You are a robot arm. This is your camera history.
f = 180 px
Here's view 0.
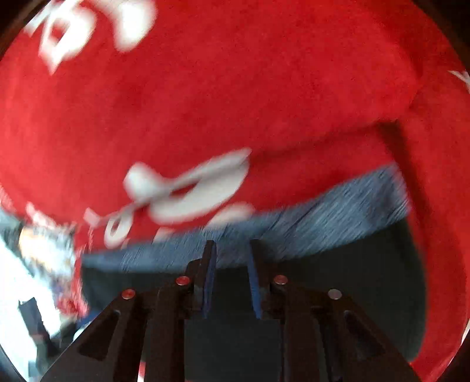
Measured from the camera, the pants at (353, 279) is 10.6 centimeters away.
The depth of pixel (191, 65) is 8.6 centimeters.
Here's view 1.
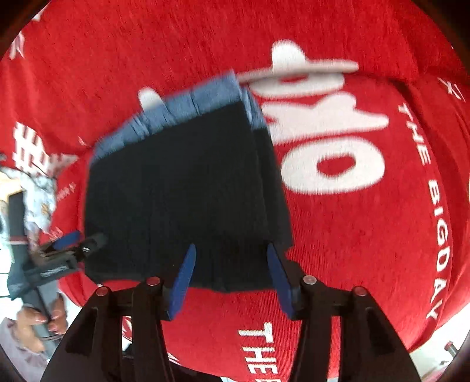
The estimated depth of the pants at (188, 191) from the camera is 16.6 centimeters.
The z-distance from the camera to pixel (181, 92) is 22.6 centimeters.
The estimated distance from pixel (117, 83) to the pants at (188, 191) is 22.7 centimeters.
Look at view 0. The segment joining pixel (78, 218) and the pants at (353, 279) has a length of 44.2 centimeters.
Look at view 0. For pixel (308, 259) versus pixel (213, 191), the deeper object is pixel (213, 191).
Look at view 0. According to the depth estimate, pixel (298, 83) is 8.9 centimeters from the camera.
